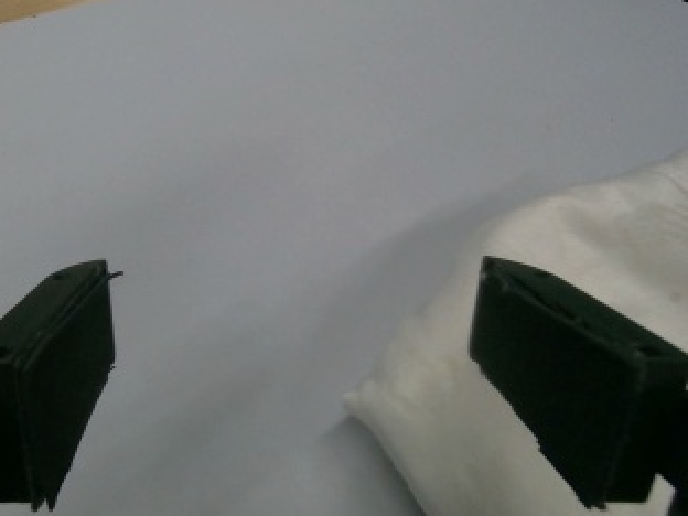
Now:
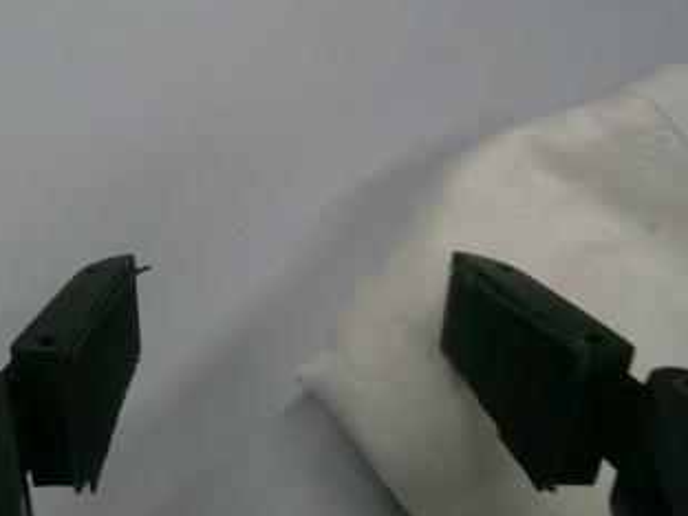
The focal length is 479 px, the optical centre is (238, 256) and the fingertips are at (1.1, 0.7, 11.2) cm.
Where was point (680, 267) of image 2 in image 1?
out of view
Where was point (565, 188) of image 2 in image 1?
[597, 254]
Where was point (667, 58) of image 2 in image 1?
out of view
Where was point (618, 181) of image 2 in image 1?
[645, 252]
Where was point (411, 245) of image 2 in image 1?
[454, 293]
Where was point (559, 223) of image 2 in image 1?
[590, 284]
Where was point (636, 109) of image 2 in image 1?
[663, 189]
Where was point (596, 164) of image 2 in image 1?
[625, 235]
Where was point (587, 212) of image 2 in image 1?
[616, 277]
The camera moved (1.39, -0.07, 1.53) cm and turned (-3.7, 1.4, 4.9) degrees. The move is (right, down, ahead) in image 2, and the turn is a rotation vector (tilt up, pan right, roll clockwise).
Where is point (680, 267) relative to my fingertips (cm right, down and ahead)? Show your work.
Same point in image 1: out of view, so can't triangulate
Estimated depth ~ 12.7 cm
Right of the camera = (x - centre x) * depth / focal length = (680 - 238) * 12.7 / 479 = 11.7 cm
Down from the camera = (y - centre y) * depth / focal length = (267 - 256) * 12.7 / 479 = 0.3 cm
From the fingertips = (right, down, depth) - fingertips = (11.7, 0.3, 12.7) - (1.1, 0.7, 11.2) = (10.6, -0.4, 1.5) cm
Is that point where the fingertips would close? no
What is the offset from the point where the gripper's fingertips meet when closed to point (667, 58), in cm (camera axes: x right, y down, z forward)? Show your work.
Same point in image 1: out of view, so can't triangulate
Estimated depth ~ 22.8 cm
Right of the camera ~ 20.6 cm
Down from the camera ~ -9.5 cm
From the fingertips = (right, down, depth) - fingertips = (20.6, -9.5, 22.8) - (1.1, 0.7, 11.2) = (19.5, -10.2, 11.6) cm
Is that point where the fingertips would close? no
